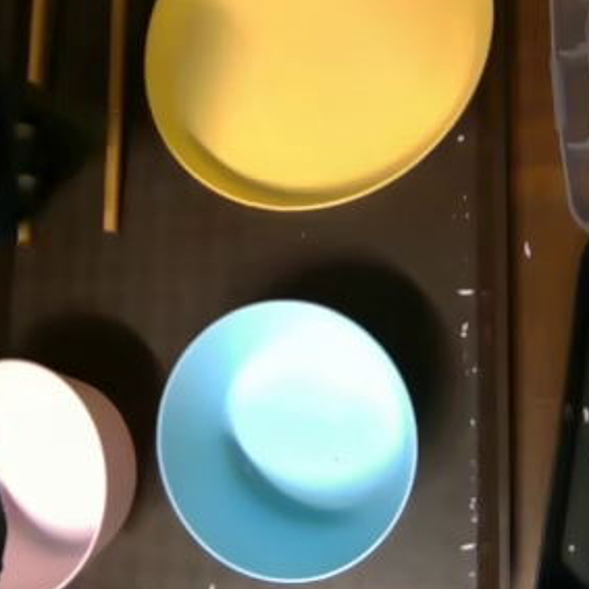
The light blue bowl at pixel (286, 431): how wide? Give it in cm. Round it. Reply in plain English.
The width of the light blue bowl at pixel (286, 431) is 12cm.
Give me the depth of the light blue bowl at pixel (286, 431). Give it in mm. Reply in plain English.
From where the picture was taken, the light blue bowl at pixel (286, 431) is about 336mm away.
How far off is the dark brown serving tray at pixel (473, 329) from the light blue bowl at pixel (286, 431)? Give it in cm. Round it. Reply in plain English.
The actual distance between the light blue bowl at pixel (286, 431) and the dark brown serving tray at pixel (473, 329) is close to 10cm.
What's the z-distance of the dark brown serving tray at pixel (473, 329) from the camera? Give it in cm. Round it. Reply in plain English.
The distance between the lens and the dark brown serving tray at pixel (473, 329) is 32cm.
